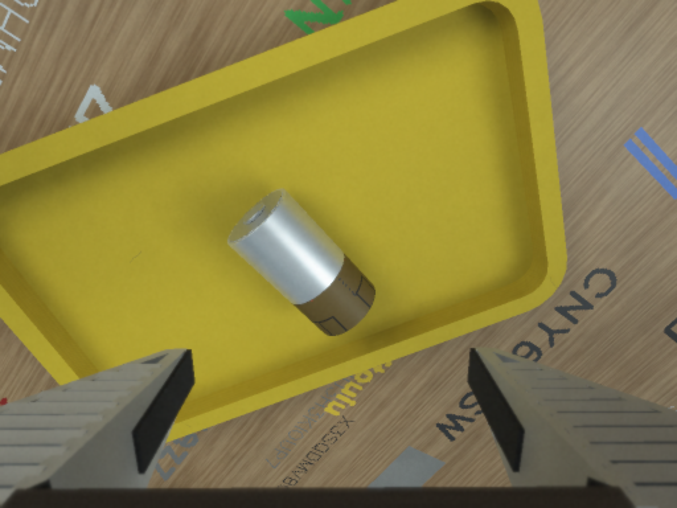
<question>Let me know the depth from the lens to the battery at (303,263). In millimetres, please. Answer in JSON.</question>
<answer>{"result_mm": 140}</answer>
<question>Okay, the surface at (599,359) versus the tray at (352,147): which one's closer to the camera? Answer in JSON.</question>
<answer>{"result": "tray at (352,147)"}</answer>
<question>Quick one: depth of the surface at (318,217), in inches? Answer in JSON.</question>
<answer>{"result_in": 6.3}</answer>
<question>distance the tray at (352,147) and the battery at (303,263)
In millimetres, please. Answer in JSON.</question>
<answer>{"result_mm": 45}</answer>
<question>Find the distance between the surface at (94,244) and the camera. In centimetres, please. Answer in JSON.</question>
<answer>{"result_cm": 15.4}</answer>
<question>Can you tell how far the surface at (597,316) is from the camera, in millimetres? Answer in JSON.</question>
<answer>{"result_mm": 205}</answer>
